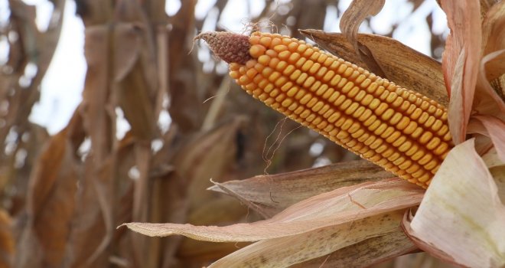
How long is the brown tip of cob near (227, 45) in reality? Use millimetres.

33 millimetres

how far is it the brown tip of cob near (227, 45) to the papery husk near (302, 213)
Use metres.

0.135 metres

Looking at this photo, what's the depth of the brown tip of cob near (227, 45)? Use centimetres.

58.7 centimetres

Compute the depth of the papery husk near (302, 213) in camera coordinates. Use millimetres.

658 millimetres

